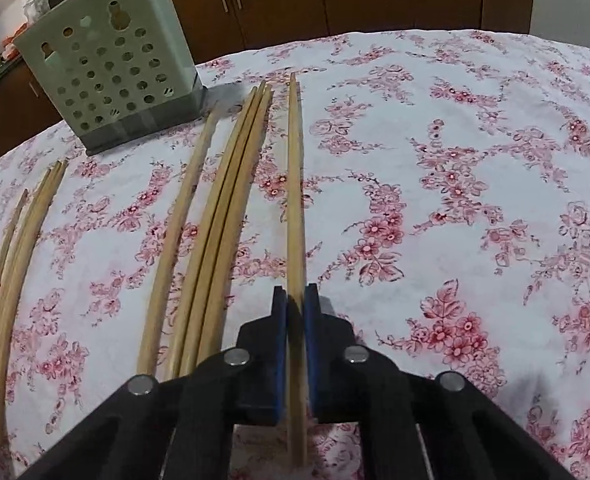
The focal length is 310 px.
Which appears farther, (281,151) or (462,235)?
(281,151)

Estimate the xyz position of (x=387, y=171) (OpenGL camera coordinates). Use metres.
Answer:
(0.053, 0.039, -0.170)

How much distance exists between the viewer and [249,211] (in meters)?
0.169

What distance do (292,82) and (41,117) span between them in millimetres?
1836

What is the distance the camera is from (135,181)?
0.208 m

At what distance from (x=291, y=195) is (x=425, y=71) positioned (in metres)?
0.189

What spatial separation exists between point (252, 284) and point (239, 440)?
7.1cm

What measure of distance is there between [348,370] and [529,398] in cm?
8.8

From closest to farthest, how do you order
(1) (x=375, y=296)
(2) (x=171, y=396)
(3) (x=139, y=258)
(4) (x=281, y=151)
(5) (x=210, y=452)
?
(5) (x=210, y=452), (2) (x=171, y=396), (1) (x=375, y=296), (3) (x=139, y=258), (4) (x=281, y=151)

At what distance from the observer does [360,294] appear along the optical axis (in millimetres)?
132

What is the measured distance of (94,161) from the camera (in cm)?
24.1

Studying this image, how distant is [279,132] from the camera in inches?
8.17

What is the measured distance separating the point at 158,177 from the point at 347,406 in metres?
0.192

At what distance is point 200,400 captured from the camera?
0.211 feet

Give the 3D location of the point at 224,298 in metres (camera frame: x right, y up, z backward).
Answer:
(-0.033, -0.027, -0.141)

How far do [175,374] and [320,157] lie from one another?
144 mm

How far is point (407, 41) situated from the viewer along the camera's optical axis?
0.278 m

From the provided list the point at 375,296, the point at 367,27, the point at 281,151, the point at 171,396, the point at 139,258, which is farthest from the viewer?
the point at 367,27

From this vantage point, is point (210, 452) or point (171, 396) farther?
point (171, 396)

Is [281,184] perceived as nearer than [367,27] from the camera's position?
Yes

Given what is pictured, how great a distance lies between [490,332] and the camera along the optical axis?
0.109 metres

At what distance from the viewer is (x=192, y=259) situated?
0.152 m

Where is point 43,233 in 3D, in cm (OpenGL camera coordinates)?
(-20.9, 0.1, -19.7)
